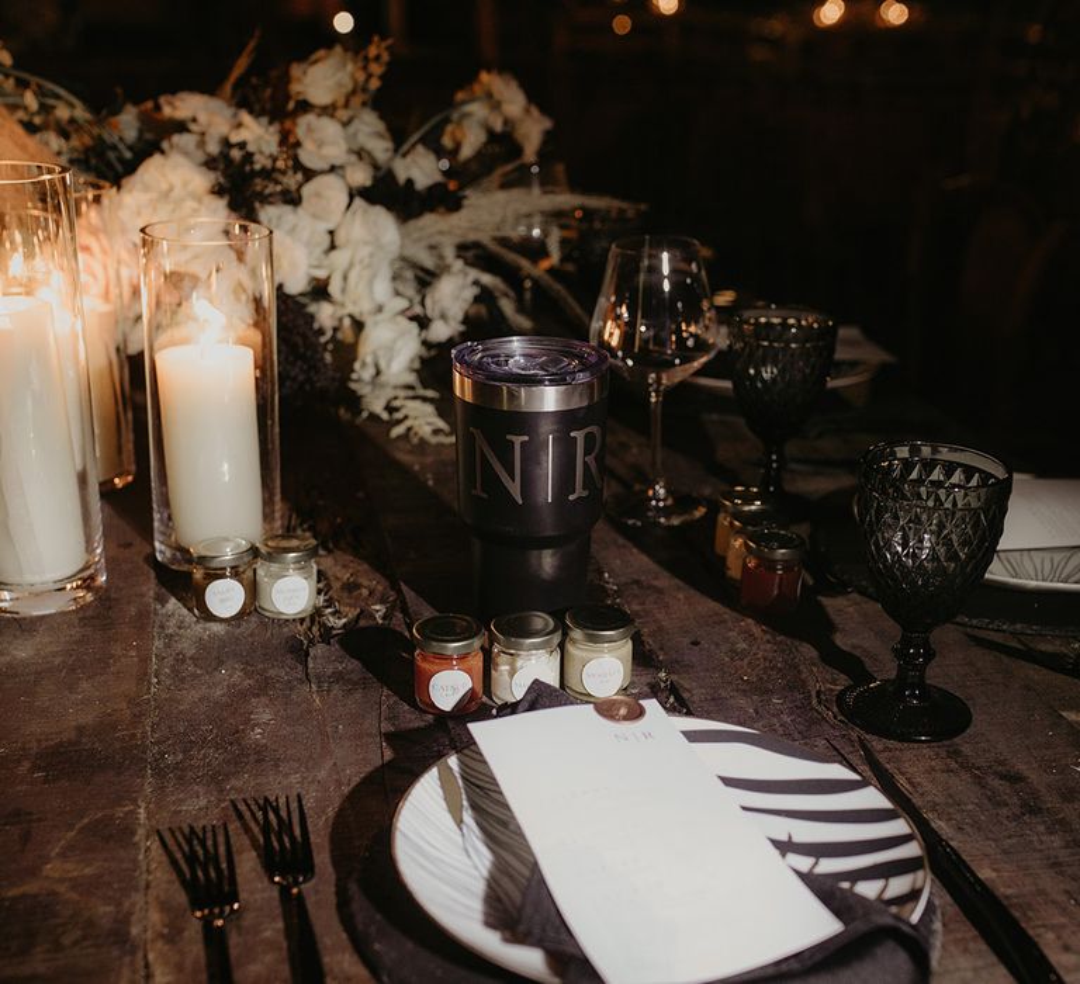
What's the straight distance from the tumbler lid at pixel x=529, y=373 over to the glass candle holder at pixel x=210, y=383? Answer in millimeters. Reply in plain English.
The segment joining the tumbler lid at pixel x=529, y=373 and the glass candle holder at pixel x=210, y=383 has a length of 254 millimeters.

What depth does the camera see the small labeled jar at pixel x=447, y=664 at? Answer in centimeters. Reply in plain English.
The distance from the camera to the small labeled jar at pixel x=447, y=664 is 106.8 centimeters.

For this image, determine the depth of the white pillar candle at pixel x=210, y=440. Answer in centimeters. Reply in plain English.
The white pillar candle at pixel x=210, y=440 is at a depth of 125.8 centimeters.

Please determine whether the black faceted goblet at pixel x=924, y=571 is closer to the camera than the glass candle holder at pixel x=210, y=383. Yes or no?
yes

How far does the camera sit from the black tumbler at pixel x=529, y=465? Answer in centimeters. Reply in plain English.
Seen from the camera, the black tumbler at pixel x=529, y=465 lies at a depth of 112.8 centimeters.

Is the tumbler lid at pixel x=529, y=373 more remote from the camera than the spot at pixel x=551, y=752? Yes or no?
yes

